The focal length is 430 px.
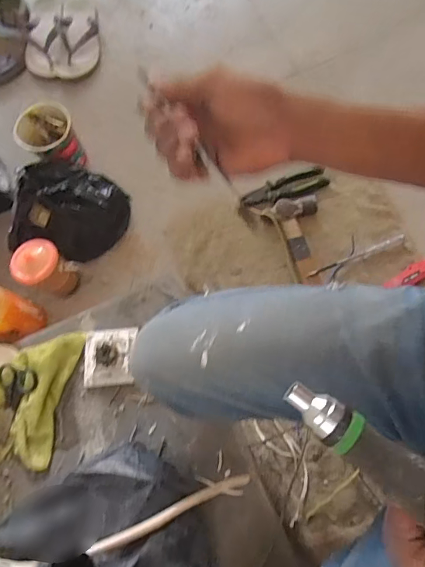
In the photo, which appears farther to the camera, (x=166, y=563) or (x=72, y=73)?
(x=72, y=73)

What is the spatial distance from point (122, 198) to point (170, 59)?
17.27 inches

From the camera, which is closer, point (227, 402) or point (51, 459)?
point (227, 402)

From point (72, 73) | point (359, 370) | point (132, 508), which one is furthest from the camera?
point (72, 73)

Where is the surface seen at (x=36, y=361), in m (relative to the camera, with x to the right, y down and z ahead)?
(-0.270, 0.120, 0.697)

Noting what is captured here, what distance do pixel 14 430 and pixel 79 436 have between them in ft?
0.325

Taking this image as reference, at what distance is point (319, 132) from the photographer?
1.129ft

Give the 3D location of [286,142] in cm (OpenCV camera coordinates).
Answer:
(6.1, -11.3, 33.9)

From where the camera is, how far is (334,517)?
0.660 m

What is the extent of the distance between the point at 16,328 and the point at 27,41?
0.695m

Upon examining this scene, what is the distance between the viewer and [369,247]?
0.783 m

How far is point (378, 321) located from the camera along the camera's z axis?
439 mm

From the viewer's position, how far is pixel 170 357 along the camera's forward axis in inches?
20.23

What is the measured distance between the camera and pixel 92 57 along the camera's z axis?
1.032 metres

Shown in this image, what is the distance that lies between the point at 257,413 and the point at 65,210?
0.533 meters

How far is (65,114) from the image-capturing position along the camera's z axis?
85.8cm

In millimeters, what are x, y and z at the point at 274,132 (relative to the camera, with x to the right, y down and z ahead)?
(49, -118, 332)

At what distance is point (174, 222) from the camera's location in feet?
2.851

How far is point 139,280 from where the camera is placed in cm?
83.5

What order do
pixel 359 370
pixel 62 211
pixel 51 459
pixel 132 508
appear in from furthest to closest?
pixel 62 211, pixel 51 459, pixel 132 508, pixel 359 370

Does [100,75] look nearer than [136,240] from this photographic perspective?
No

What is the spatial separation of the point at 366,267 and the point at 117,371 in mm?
478

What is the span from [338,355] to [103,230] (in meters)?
0.575
